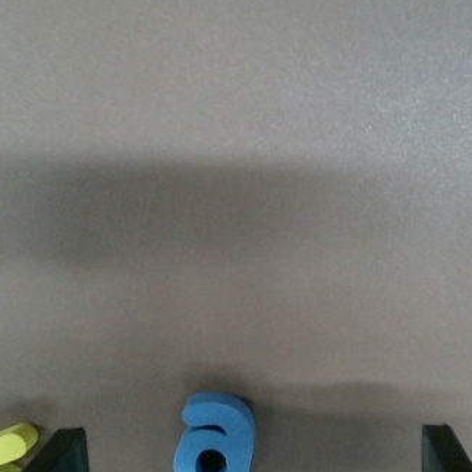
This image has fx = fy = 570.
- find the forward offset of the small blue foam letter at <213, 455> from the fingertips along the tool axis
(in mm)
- 18 mm
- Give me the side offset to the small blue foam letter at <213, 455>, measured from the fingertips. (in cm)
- 1.5 cm to the left
